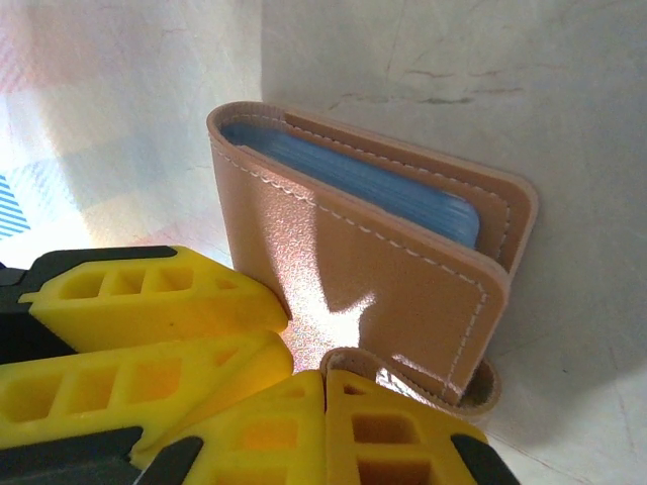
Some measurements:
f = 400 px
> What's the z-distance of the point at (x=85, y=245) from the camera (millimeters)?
approximately 312 millimeters
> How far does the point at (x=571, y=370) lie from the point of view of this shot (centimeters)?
approximately 7.5 centimeters
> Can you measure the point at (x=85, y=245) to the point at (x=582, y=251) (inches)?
approximately 13.3 inches
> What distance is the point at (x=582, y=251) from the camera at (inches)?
approximately 2.5 inches
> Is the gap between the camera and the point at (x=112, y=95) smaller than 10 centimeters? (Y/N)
N
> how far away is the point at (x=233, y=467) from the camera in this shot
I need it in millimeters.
approximately 58 millimeters
